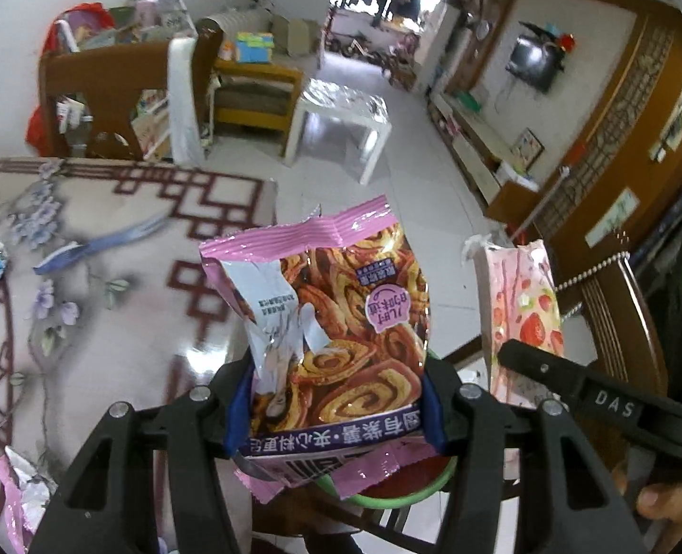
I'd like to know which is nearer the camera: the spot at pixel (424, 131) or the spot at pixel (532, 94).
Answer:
The spot at pixel (532, 94).
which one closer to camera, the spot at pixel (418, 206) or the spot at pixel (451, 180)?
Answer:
The spot at pixel (418, 206).
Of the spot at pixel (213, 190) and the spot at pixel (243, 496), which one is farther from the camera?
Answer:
The spot at pixel (213, 190).
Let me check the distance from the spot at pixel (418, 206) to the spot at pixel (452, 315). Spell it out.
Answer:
Three feet.
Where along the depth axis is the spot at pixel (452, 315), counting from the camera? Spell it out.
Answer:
Four feet.
